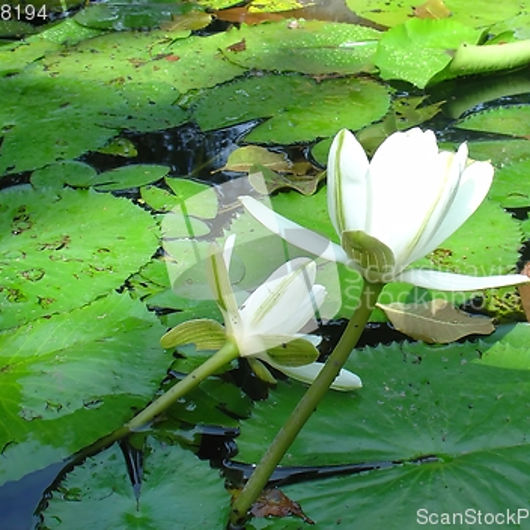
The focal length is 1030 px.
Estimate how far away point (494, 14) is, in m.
1.147
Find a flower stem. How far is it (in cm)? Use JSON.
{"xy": [306, 404], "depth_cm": 48.9}
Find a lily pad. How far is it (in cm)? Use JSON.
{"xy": [452, 256], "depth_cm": 69.3}
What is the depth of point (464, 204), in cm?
50.5
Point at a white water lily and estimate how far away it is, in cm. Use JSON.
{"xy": [395, 210], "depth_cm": 48.9}
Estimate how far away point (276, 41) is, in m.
1.063
